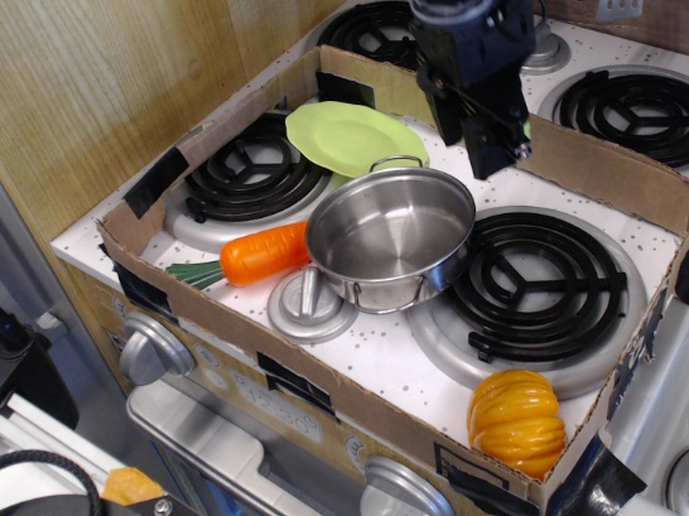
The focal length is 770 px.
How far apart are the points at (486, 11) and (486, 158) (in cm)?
7.9
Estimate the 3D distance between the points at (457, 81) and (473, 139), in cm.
3.1
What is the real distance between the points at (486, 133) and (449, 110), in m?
0.052
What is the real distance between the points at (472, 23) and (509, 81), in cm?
3.7
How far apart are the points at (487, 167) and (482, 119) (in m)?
0.034
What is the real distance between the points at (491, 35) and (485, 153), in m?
0.061
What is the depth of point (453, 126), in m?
0.442
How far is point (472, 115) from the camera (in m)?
0.387
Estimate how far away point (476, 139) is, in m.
0.387
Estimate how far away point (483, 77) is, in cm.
38.1
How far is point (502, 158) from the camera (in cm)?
42.0
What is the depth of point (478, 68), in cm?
37.7
